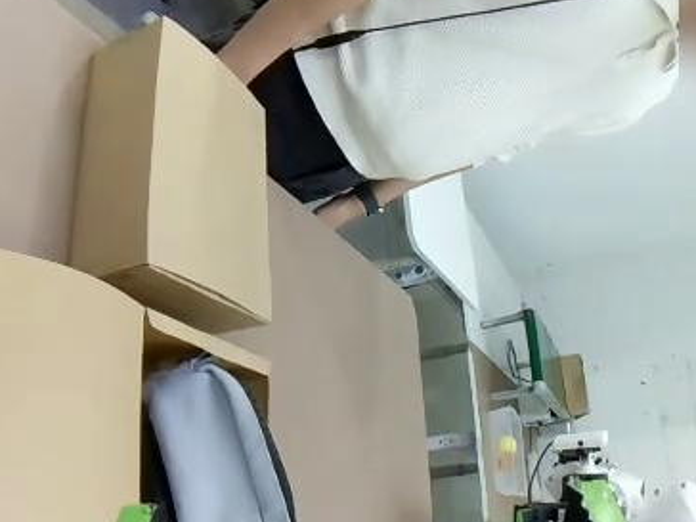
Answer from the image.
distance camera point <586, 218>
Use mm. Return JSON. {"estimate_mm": 3743}
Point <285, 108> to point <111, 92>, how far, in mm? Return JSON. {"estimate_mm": 403}
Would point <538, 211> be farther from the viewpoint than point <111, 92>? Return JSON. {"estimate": true}
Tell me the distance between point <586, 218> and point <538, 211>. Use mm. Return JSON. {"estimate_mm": 304}
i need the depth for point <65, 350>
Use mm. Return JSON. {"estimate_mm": 404}
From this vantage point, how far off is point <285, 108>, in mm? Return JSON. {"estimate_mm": 959}
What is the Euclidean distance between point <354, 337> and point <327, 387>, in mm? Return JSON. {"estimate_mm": 138}
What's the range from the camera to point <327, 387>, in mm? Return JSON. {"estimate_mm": 934}
